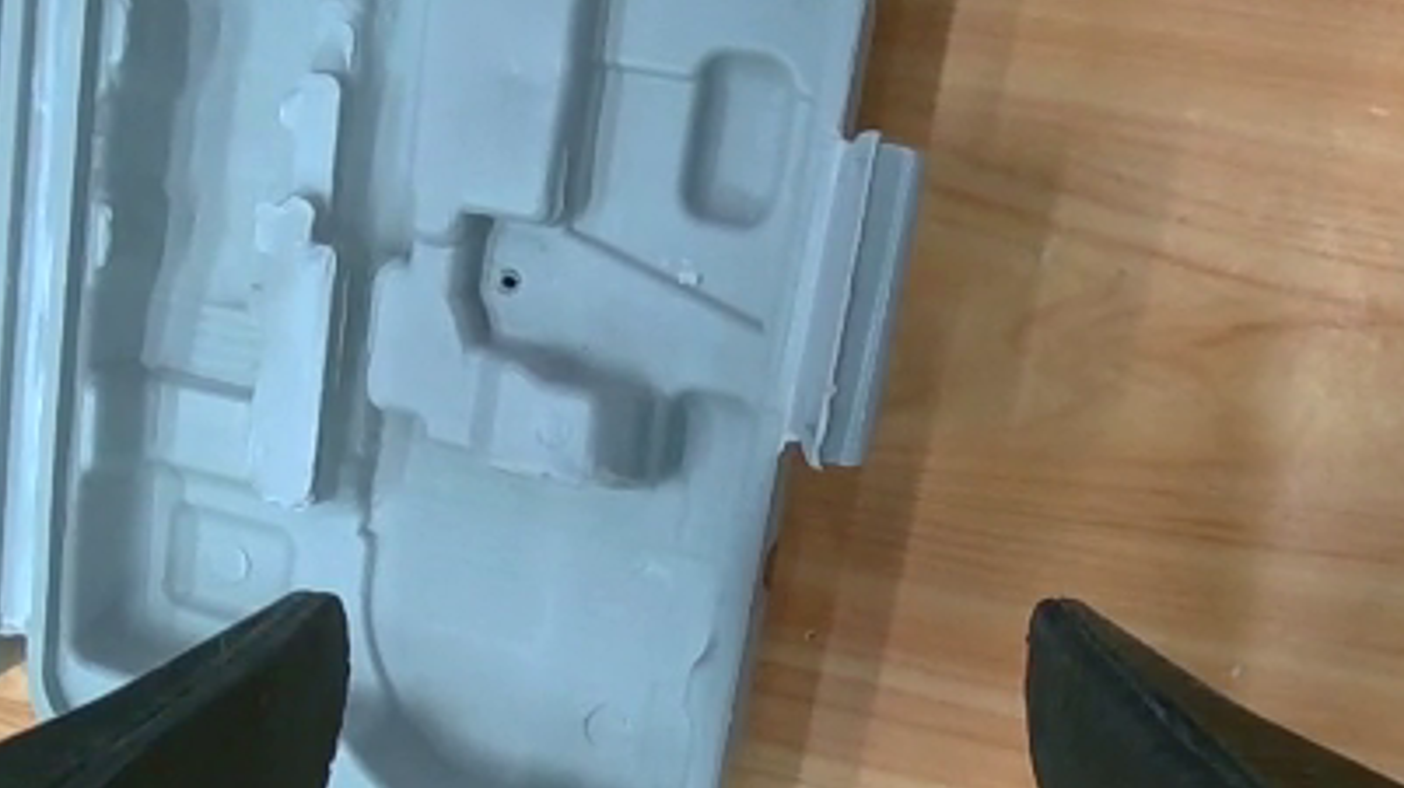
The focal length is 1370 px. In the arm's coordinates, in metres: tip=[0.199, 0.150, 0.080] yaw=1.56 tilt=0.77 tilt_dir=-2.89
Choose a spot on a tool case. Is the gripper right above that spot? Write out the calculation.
Tool case: pixel (449, 236)
Where the gripper would land: (775, 551)
Error right in the picture ≈ -0.050 m
Error up in the picture ≈ 0.044 m
Picture right, in the arm's axes = (cos(yaw), sin(yaw)) = (cos(1.56), sin(1.56)) = (0.011, 1.000)
Picture up, in the arm's axes = (-sin(yaw), cos(yaw)) = (-1.000, 0.011)
Move = error right × picture right + error up × picture up = -0.050 × (0.011, 1.000) + 0.044 × (-1.000, 0.011) = (-0.045, -0.050) m
Target = tip + move = (0.199, 0.150) + (-0.045, -0.050) = (0.154, 0.100) m
Length of the move = √((-0.045)² + (-0.050)²) = 0.067 m
Lined up (within 0.02 m)? 0.067 ≥ 0.02, so no
